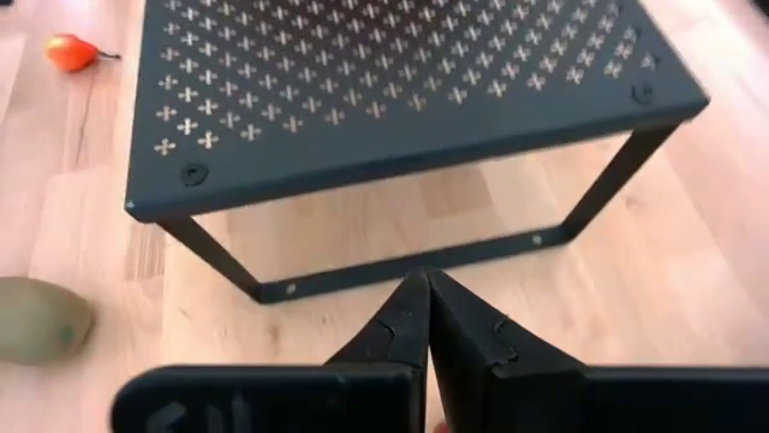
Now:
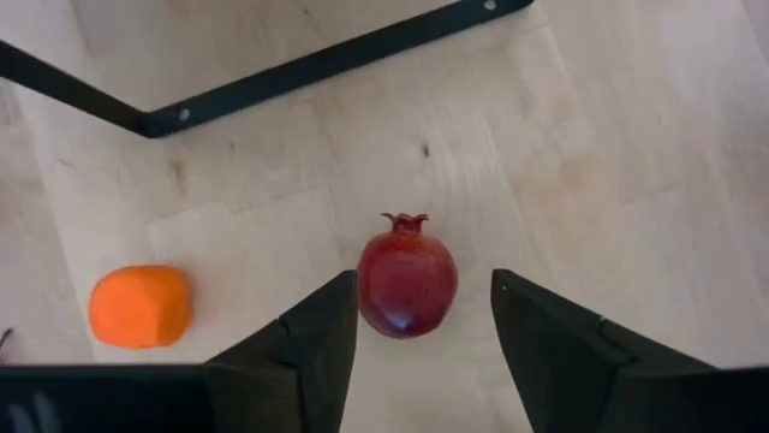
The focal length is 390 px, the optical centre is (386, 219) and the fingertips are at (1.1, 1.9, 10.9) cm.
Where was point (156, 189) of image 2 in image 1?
[253, 346]
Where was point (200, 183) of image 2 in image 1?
[291, 346]
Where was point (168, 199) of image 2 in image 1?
[262, 357]
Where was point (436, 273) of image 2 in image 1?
out of view
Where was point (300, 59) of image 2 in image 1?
[389, 260]
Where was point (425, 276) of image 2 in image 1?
out of view
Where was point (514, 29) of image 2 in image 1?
[557, 259]
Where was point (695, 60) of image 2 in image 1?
[701, 303]
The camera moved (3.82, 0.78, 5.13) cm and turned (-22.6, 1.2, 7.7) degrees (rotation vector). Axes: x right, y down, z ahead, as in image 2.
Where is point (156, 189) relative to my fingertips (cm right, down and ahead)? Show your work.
Same point in image 1: (253, 346)
Lens distortion: small
Without the rotation = (253, 346) rotated by (22.6, -1.2, -7.7) degrees = (259, 205)
Shift in x = 259 - 156 = 103 px
Pixels from centre = 259 - 386 = -127 px
Depth = (focal length · move right - pixels from centre · move ahead) / shift = (390 · 3.82 - (-127) · 5.13) / 103 = (1489.8 - (-651.51)) / 103 = 2141.31 / 103 = 20.8 cm
Right of the camera = (x - centre x) · depth / focal length = (156 - 386) · 20.8 / 390 = -12.3 cm
Down from the camera = (y - centre y) · depth / focal length = (189 - 219) · 20.8 / 390 = -1.6 cm
Offset = (right, down, depth) - fingertips = (-12.3, -1.6, 20.8) - (1.1, 1.9, 10.9) = (-13.4, -3.5, 9.9) cm
Between the fingers? no
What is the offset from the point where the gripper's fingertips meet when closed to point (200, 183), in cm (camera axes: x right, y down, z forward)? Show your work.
Same point in image 1: (291, 346)
Lens distortion: small
Without the rotation = (291, 346) rotated by (22.6, -1.2, -7.7) degrees = (294, 200)
Shift in x = 294 - 200 = 94 px
Pixels from centre = 294 - 386 = -92 px
Depth = (focal length · move right - pixels from centre · move ahead) / shift = (390 · 3.82 - (-92) · 5.13) / 94 = (1489.8 - (-471.96)) / 94 = 1961.76 / 94 = 20.9 cm
Right of the camera = (x - centre x) · depth / focal length = (200 - 386) · 20.9 / 390 = -10.0 cm
Down from the camera = (y - centre y) · depth / focal length = (183 - 219) · 20.9 / 390 = -1.9 cm
Offset = (right, down, depth) - fingertips = (-10.0, -1.9, 20.9) - (1.1, 1.9, 10.9) = (-11.1, -3.8, 10.0) cm
Between the fingers? no
